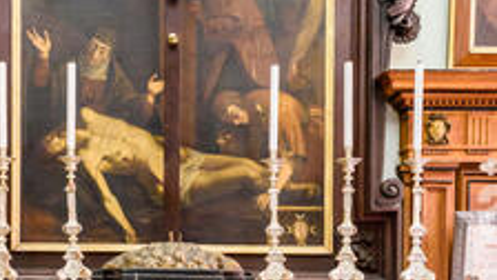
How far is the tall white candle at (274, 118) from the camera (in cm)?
581.6
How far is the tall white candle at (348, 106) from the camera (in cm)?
593.4
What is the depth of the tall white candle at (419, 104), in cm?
582.0
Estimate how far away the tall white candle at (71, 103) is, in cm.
582.8
